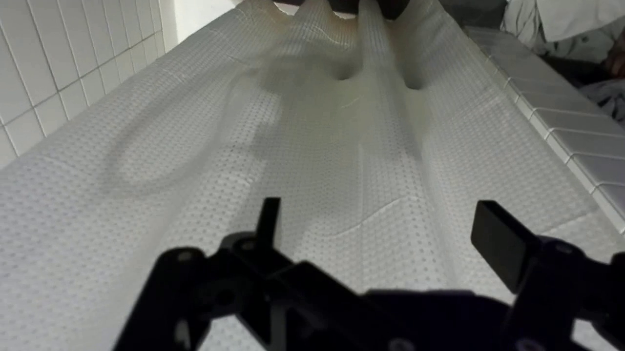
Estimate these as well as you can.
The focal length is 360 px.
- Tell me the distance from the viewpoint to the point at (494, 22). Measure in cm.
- approx. 107.4 cm
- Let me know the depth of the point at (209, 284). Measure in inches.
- approx. 4.3 in
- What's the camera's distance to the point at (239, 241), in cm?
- approx. 11.5 cm
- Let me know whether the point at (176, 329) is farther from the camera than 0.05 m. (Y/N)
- Y
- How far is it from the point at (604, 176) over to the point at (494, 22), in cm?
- approx. 76.2 cm
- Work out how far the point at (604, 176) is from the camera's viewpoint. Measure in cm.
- approx. 48.7 cm
